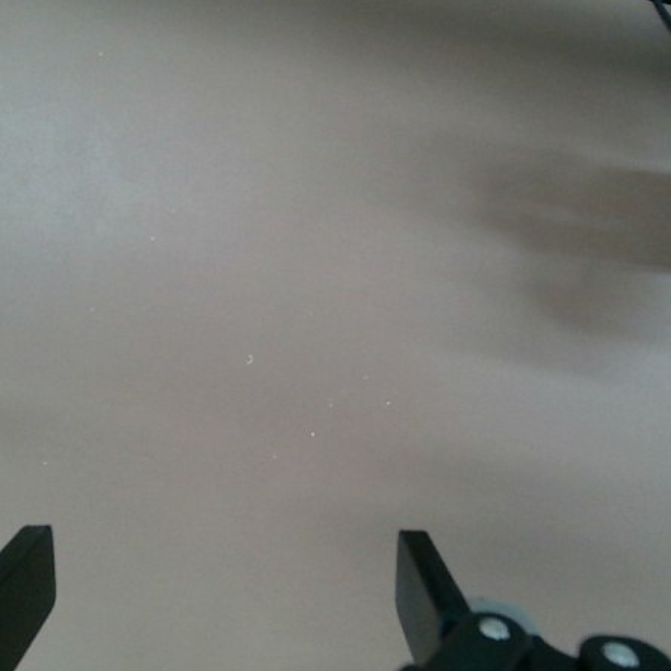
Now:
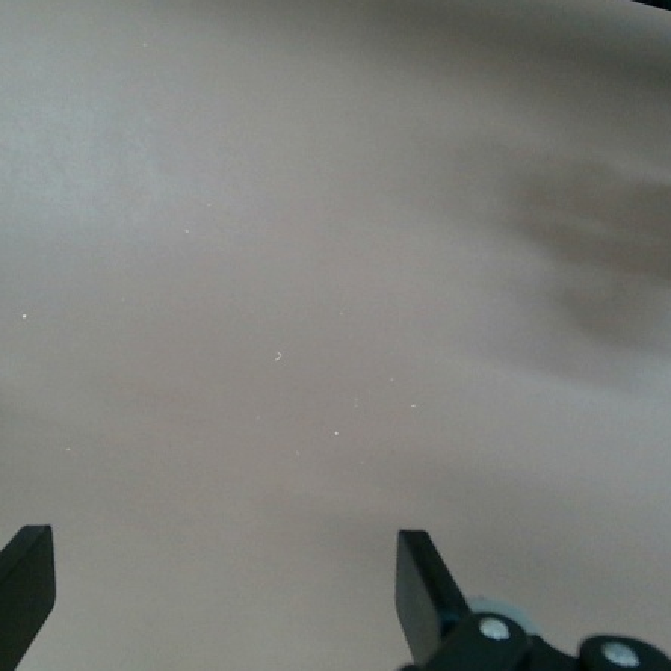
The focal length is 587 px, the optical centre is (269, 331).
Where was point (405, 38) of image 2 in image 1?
[362, 35]
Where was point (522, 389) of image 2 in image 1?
[497, 381]
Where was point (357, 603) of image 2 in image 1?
[342, 605]
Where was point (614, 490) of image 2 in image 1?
[595, 479]
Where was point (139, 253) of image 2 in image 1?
[106, 262]
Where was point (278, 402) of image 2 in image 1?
[253, 406]
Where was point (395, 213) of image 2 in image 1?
[360, 211]
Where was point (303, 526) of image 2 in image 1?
[283, 529]
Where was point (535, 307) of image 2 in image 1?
[506, 298]
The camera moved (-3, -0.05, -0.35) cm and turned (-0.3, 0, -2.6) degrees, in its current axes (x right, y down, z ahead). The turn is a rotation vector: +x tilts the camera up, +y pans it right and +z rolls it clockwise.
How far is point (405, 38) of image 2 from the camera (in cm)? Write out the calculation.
Match in image 1: (362, 35)
Lens distortion: small
Corrected for the turn = (362, 35) rotated by (0.3, 0, 2.6) degrees = (376, 36)
Disparity in x = 376 - 405 = -29 px
Pixels from centre = 376 - 269 = 107 px
Depth = (focal length · move right - pixels from centre · move ahead) / disparity = (587 · (-3) - 107 · (-0.35)) / (-29) = (-1761 - (-37.45)) / (-29) = -1723.55 / (-29) = 59.4 cm
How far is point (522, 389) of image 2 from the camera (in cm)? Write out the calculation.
Match in image 1: (497, 381)
Lens distortion: small
Corrected for the turn = (497, 381) rotated by (0.3, 0, 2.6) degrees = (494, 388)
Disparity in x = 494 - 522 = -28 px
Pixels from centre = 494 - 269 = 225 px
Depth = (focal length · move right - pixels from centre · move ahead) / disparity = (587 · (-3) - 225 · (-0.35)) / (-28) = (-1761 - (-78.75)) / (-28) = -1682.25 / (-28) = 60.1 cm
